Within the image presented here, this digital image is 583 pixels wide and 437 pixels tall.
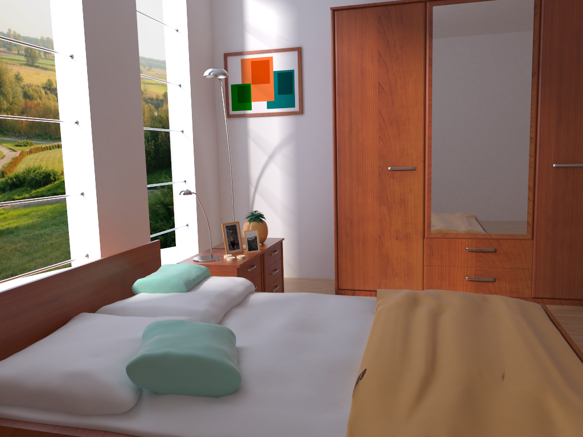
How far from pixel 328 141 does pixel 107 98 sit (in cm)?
179

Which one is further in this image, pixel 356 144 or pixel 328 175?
pixel 328 175

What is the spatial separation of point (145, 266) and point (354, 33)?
2042 mm

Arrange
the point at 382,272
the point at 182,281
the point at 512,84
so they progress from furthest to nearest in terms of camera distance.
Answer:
1. the point at 382,272
2. the point at 512,84
3. the point at 182,281

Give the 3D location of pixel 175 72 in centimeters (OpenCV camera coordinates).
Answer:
(-86, -108, 374)

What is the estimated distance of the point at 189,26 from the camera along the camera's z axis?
3713mm

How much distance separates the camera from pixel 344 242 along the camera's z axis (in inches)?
141

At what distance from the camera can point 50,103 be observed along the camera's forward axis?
15.6ft

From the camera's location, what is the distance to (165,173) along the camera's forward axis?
5.86 meters

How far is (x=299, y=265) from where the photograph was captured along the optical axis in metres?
4.18

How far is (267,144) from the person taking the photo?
4.11 meters

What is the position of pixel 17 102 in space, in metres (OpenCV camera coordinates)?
(-2.44, -1.04, 4.50)

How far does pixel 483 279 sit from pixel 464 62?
142 centimetres

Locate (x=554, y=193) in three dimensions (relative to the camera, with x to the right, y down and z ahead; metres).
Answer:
(1.67, -0.16, 3.20)

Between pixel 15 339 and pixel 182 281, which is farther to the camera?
pixel 182 281

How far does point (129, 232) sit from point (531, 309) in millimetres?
2168

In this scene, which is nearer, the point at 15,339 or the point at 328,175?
the point at 15,339

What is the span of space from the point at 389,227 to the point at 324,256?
78cm

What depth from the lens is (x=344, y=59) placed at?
3.42 m

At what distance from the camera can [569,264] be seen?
3.23m

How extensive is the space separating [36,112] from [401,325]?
4114 millimetres

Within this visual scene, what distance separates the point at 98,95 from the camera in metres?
2.68

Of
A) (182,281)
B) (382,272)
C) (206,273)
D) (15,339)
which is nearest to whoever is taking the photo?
(15,339)
